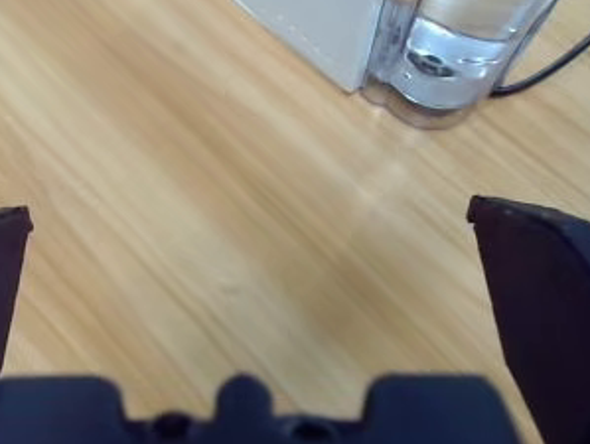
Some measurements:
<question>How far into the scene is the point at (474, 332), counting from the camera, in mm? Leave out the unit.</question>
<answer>352</answer>
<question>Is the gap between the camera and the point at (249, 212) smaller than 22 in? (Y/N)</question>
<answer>Y</answer>
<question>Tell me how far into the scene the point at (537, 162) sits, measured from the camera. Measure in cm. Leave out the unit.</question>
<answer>39.5</answer>
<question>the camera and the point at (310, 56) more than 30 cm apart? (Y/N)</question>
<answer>Y</answer>
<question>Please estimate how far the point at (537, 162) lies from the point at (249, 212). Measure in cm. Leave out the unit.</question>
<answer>18.9</answer>
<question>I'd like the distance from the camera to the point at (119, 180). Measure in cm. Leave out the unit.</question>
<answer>37.6</answer>
